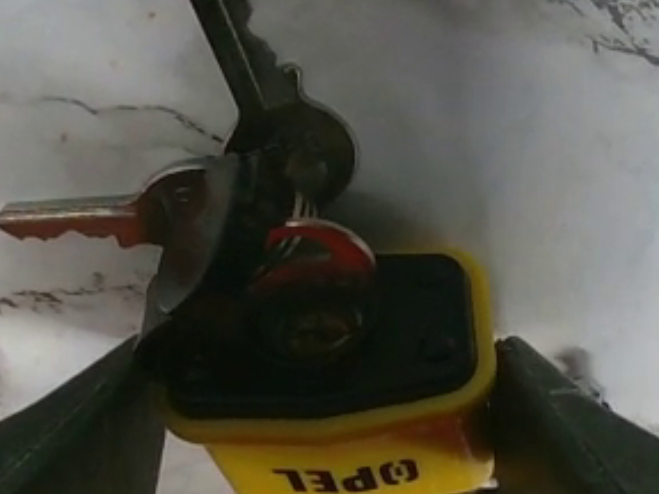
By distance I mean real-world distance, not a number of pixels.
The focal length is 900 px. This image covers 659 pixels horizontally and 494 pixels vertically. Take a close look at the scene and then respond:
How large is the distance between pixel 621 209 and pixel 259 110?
5.8cm

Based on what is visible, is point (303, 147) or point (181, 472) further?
point (181, 472)

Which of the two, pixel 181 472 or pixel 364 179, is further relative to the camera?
pixel 181 472

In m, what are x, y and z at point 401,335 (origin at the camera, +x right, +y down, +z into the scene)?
(0.010, 0.012, 0.123)

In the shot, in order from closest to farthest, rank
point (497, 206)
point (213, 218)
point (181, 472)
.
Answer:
point (213, 218)
point (497, 206)
point (181, 472)

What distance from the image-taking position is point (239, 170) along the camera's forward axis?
0.372ft

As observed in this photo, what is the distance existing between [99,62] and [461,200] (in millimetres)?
55

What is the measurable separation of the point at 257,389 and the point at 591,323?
6.4cm

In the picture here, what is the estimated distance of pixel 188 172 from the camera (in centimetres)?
12.7

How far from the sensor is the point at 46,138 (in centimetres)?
12.6

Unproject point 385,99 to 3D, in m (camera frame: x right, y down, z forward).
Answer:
(0.008, -0.020, 0.122)

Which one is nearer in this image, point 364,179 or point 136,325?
point 364,179

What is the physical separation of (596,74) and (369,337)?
4.7 centimetres

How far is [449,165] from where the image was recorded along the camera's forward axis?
13.0 centimetres

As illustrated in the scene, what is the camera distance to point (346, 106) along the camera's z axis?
0.123 meters

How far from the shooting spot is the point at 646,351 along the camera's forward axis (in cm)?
15.9

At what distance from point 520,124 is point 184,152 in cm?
4.8

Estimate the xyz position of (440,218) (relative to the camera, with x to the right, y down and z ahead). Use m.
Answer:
(0.017, -0.004, 0.137)

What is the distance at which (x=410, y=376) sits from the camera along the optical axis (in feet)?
0.390

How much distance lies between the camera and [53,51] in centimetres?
11.7

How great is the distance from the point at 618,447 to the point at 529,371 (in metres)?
0.030

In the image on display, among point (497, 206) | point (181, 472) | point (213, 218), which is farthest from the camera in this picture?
point (181, 472)

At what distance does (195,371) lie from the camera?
12.4 cm
